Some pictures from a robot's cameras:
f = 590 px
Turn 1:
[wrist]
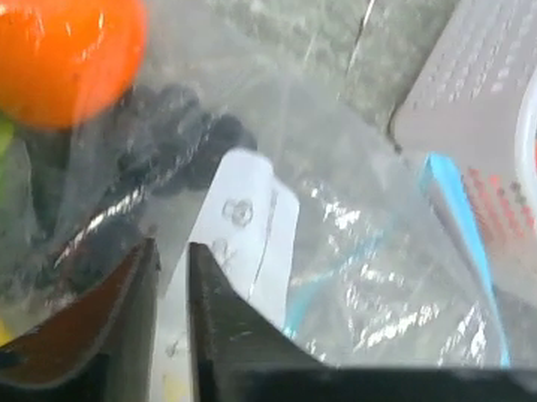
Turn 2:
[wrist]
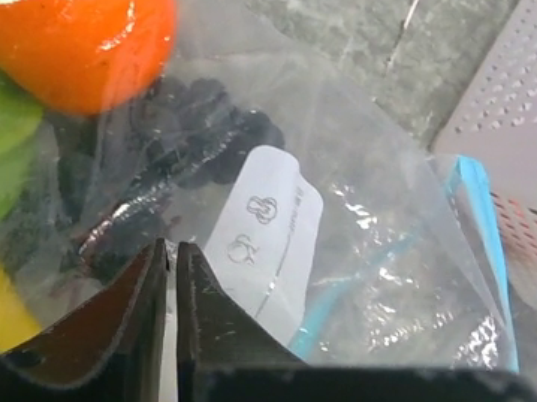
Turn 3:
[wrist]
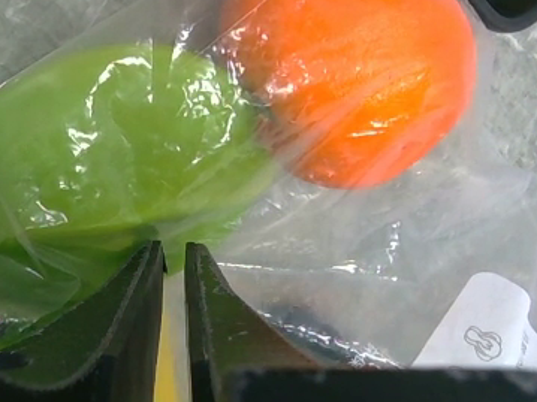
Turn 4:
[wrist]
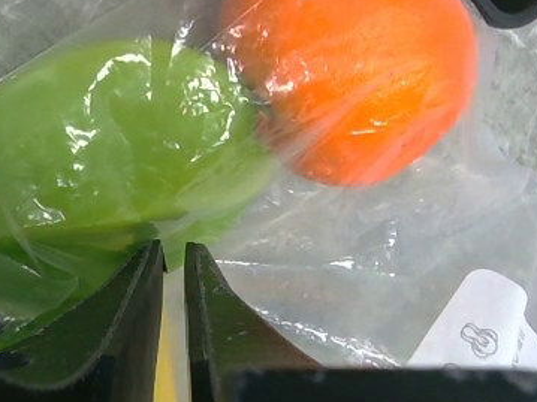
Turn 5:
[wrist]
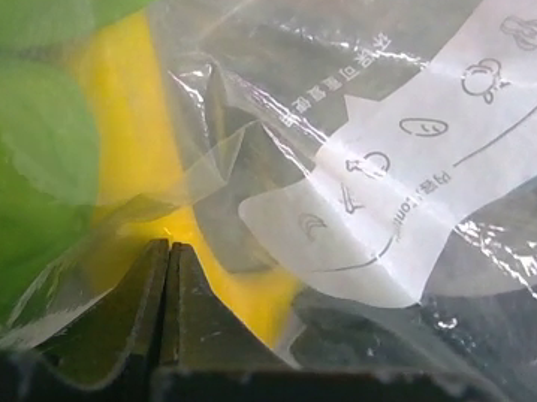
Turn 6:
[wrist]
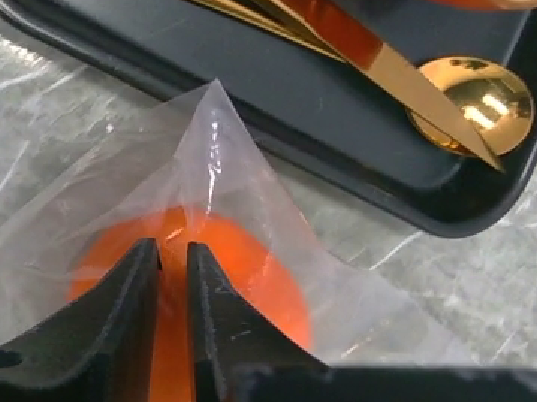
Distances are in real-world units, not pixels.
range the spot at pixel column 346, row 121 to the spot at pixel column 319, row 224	4 cm
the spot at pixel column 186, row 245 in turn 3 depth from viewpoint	15 cm
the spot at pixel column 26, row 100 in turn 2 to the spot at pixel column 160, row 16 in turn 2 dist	5 cm
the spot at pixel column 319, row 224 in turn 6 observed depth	24 cm
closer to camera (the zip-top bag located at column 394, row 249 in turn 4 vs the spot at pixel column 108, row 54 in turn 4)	the spot at pixel column 108, row 54 in turn 4
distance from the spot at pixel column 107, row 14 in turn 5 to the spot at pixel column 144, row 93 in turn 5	2 cm
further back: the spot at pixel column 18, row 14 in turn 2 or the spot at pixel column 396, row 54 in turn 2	the spot at pixel column 396, row 54 in turn 2
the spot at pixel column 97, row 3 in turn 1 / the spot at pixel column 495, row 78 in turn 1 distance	24 cm
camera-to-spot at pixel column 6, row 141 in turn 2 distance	18 cm
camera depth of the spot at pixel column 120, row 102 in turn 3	14 cm
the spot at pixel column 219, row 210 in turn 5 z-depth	17 cm
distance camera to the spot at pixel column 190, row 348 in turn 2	8 cm
